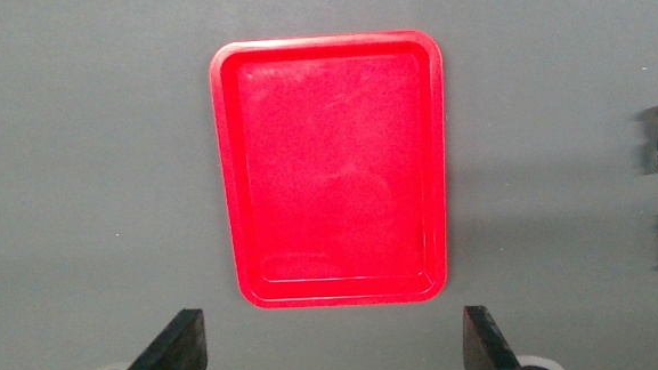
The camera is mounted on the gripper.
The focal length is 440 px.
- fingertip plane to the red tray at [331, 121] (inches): 15
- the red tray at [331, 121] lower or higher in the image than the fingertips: higher
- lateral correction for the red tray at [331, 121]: left
